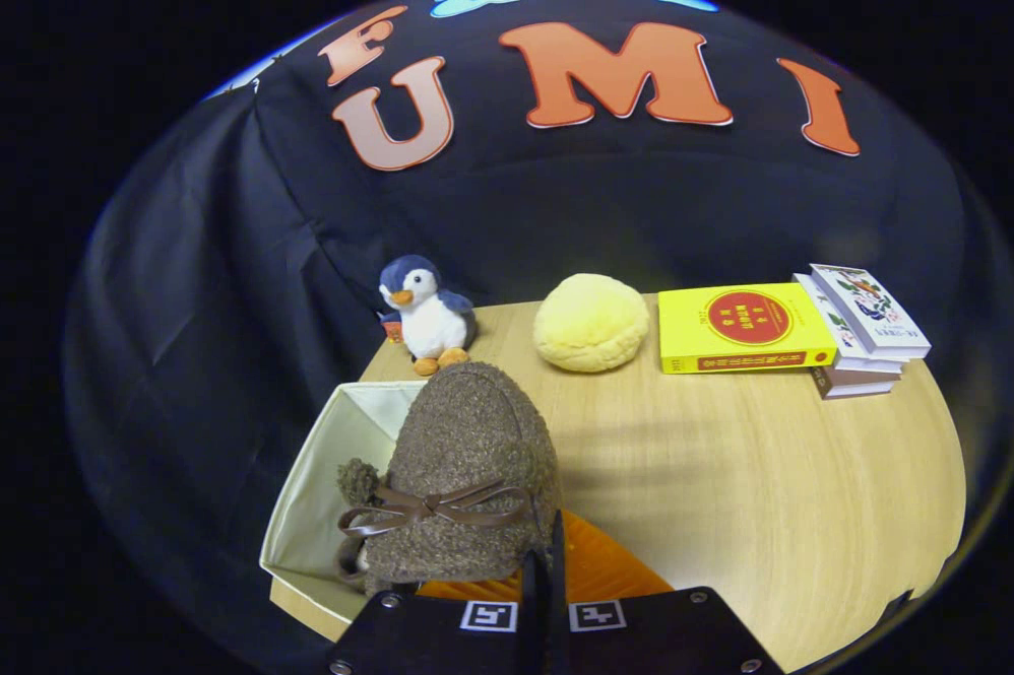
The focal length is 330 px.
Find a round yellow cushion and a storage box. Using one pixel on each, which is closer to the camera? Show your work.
Round yellow cushion: at (592, 316), depth ≈ 43.7 cm
Storage box: at (362, 414), depth ≈ 37.3 cm
Depths: 37.3 < 43.7
Closer to the camera: storage box
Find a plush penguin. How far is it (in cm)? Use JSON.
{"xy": [439, 323], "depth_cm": 53.6}
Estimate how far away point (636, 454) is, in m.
0.393
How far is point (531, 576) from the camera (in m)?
0.089
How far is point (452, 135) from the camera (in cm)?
45.7
